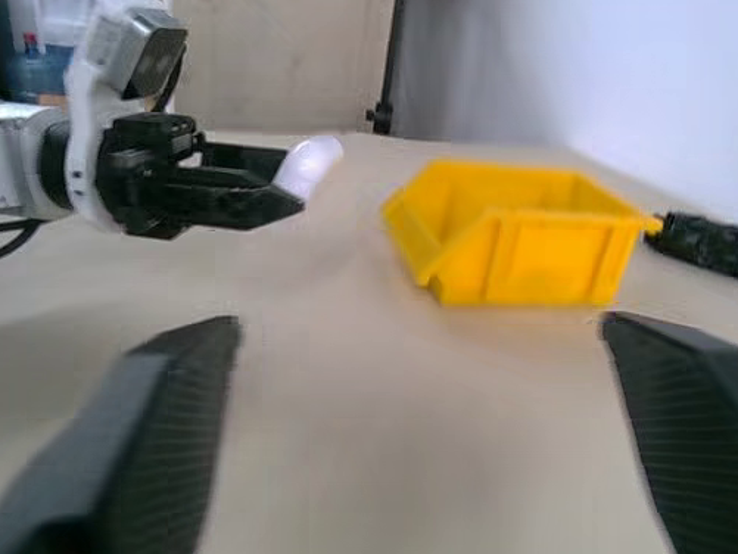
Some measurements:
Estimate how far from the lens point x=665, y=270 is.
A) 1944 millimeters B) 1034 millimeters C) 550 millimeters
C
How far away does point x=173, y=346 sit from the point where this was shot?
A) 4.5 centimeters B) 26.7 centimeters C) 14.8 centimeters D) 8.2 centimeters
D
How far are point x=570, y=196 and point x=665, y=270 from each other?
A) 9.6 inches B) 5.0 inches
B
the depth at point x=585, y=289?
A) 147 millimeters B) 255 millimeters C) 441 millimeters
C
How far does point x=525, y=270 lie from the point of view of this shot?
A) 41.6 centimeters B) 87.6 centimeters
A
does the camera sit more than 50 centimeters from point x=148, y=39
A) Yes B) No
B
